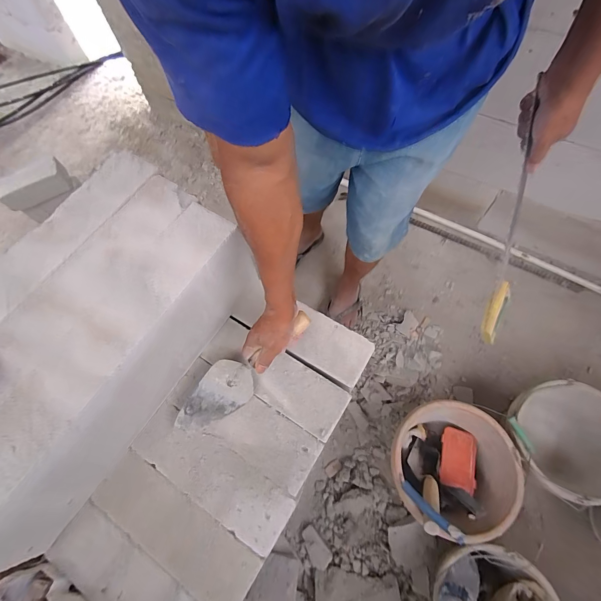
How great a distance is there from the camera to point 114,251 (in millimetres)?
534

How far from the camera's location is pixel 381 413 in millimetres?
944

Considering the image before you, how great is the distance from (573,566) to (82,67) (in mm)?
2744

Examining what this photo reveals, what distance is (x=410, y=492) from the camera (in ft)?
2.315

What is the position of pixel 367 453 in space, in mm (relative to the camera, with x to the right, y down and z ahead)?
(193, 437, 934)

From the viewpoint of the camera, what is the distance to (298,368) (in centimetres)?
64.0

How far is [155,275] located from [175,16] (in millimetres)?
366

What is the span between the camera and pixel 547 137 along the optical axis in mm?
477

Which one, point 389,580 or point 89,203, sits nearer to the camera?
point 89,203

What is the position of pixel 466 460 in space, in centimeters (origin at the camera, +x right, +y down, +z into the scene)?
(40.9, 39.6, 80.6)

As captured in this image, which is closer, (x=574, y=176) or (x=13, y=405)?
(x=13, y=405)

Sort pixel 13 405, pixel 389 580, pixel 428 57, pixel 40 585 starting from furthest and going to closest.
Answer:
pixel 389 580 → pixel 40 585 → pixel 13 405 → pixel 428 57

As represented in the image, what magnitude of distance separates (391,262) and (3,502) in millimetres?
1102

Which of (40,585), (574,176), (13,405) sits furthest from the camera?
(574,176)

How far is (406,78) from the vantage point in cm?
40.8

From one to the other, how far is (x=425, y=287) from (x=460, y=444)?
514 mm

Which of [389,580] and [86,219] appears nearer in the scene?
[86,219]

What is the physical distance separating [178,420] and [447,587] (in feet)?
2.081

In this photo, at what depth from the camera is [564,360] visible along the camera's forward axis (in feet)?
3.362

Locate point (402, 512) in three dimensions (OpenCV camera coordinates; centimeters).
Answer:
(26.4, 54.6, 84.2)

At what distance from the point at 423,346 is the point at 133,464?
83.4cm

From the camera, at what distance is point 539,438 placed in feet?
2.936

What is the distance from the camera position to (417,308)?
43.12 inches
